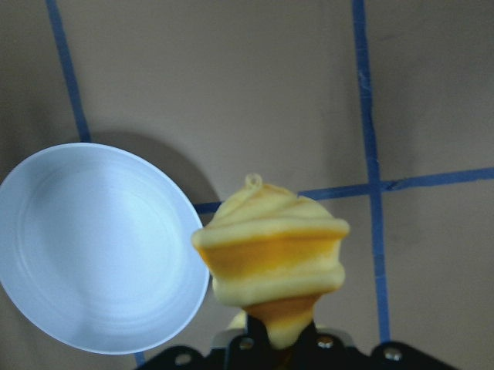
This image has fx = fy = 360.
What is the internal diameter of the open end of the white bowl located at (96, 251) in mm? Approximately 193 mm.
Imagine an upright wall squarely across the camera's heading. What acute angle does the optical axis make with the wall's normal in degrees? Approximately 75 deg.
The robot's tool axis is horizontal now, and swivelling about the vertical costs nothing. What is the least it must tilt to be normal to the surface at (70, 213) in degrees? Approximately 89 deg.
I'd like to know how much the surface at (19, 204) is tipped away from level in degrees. Approximately 47 deg.
